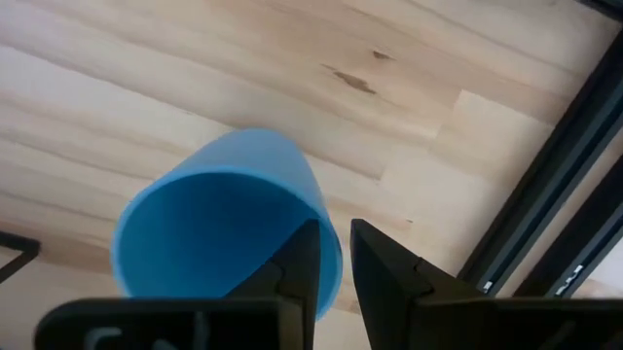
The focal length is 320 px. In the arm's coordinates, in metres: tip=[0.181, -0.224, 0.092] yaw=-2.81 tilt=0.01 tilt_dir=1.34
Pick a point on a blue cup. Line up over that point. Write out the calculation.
Blue cup: at (215, 217)
Where the gripper would land: (326, 147)
Gap right in the image ≈ -0.063 m
Gap up in the image ≈ -0.026 m
Image right, in the arm's axes = (cos(yaw), sin(yaw)) = (cos(-2.81), sin(-2.81)) = (-0.946, -0.326)
Image up, in the arm's axes = (-sin(yaw), cos(yaw)) = (0.326, -0.946)
Move = gap right · image right + gap up · image up = -0.063 · (-0.946, -0.326) + (-0.026) · (0.326, -0.946) = (0.051, 0.045) m
New position = tip + move = (0.181, -0.224) + (0.051, 0.045) = (0.232, -0.179) m
Length of the move = √(0.051² + 0.045²) = 0.068 m
Already lined up (within 0.02 m)? 0.068 ≥ 0.02, so no
